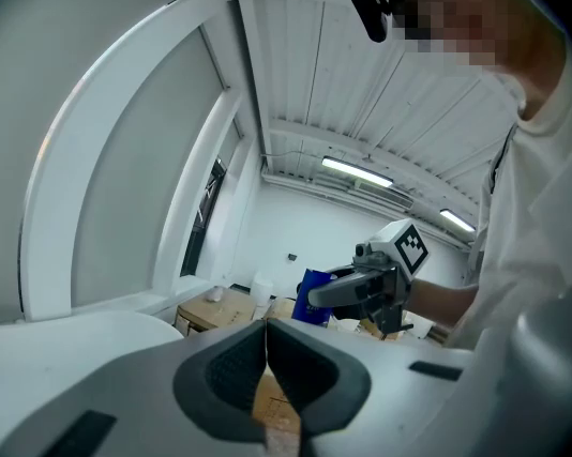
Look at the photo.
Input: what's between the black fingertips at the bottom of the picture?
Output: nothing that i can see
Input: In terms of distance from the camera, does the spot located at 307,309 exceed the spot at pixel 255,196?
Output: no
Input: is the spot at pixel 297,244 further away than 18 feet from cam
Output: no
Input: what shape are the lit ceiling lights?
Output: they're long, thin rectangles.
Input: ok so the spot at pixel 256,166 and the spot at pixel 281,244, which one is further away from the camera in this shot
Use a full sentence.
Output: Between the spot at pixel 256,166 and the spot at pixel 281,244, the object deeper in the scene is the spot at pixel 281,244.
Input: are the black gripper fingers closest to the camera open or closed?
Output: they look closed, or very nearly closed.
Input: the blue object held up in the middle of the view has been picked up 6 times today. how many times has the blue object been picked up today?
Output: it's been picked up 6 times today.
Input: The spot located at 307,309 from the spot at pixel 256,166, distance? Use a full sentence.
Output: The distance of the spot located at 307,309 from the spot at pixel 256,166 is about 9.7 feet.
